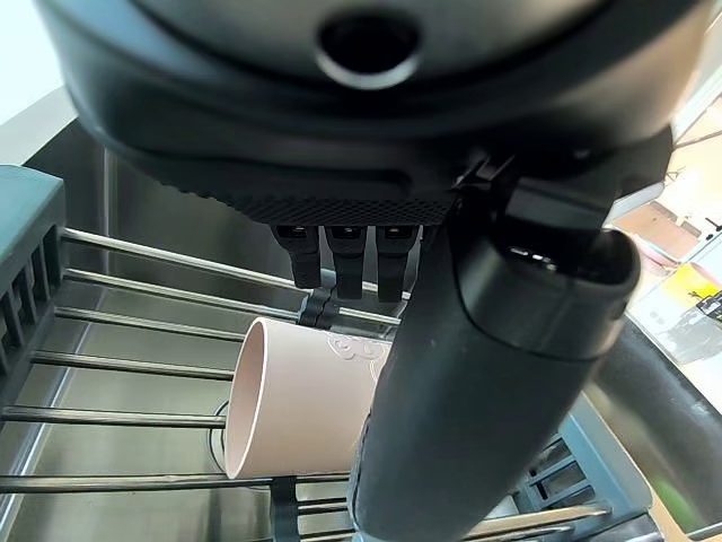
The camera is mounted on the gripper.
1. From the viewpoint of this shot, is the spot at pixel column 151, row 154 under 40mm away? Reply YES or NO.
NO
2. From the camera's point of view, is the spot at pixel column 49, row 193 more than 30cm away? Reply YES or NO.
NO
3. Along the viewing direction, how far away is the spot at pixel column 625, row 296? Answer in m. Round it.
0.05m
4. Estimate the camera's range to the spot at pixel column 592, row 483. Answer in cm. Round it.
22cm
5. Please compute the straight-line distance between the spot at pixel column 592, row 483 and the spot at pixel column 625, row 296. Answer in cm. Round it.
24cm
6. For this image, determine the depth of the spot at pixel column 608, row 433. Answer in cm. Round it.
25cm
